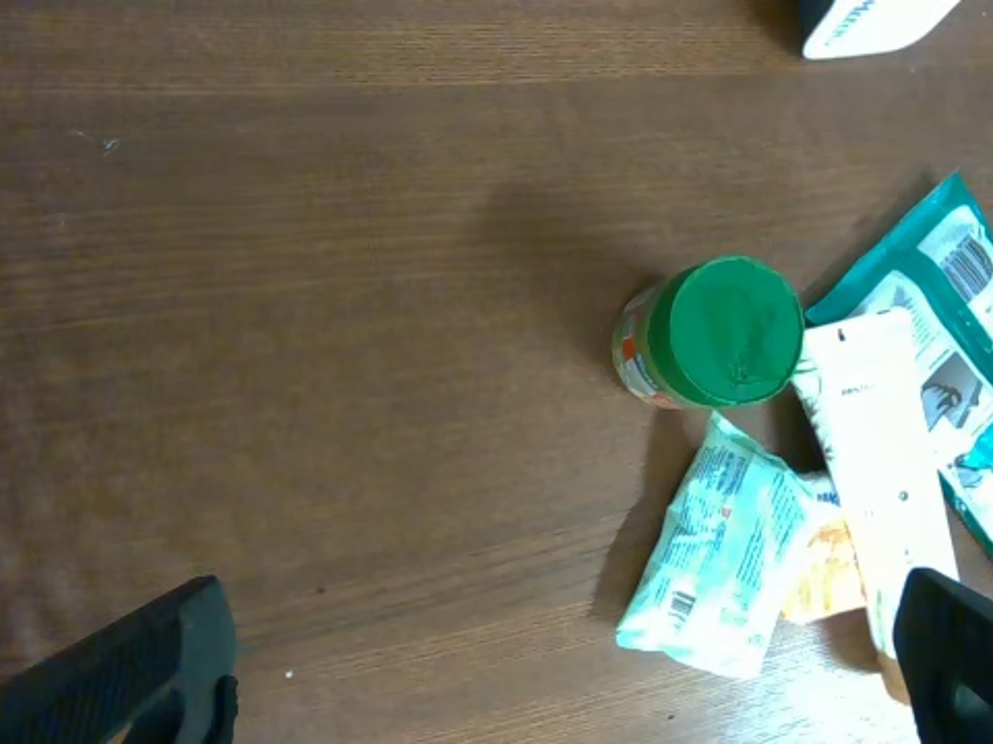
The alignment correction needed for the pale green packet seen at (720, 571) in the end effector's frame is 0.078 m to the right and 0.169 m down.
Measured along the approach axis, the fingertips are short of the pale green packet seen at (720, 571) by 0.191 m.
